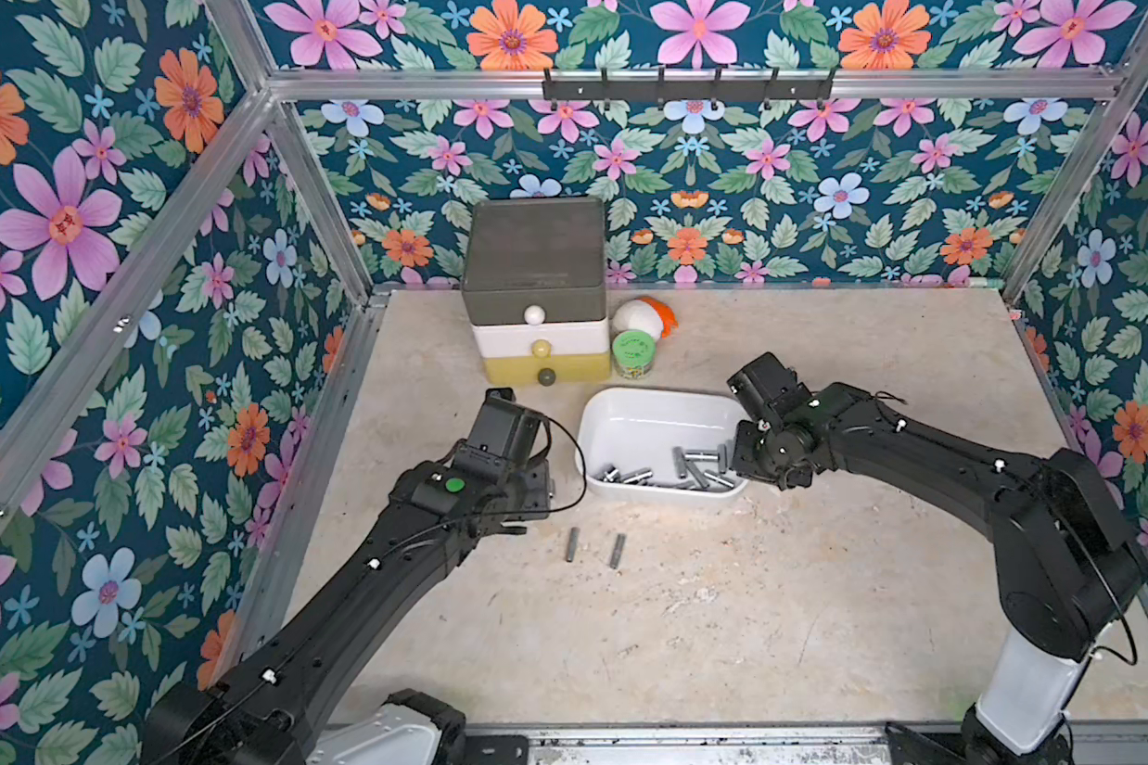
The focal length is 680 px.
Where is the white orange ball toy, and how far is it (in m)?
(646, 314), 1.127 m
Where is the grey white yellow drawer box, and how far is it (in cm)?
(535, 285), 94.2 cm
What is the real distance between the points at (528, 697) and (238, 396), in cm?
55.9
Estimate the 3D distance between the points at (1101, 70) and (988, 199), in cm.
24.1
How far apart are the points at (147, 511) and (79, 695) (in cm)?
18.9
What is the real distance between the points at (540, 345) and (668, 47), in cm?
45.3
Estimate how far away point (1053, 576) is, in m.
0.474
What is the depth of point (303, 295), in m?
1.099
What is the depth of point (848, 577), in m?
0.896
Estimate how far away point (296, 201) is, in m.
1.071
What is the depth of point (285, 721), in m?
0.410
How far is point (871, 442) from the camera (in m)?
0.609
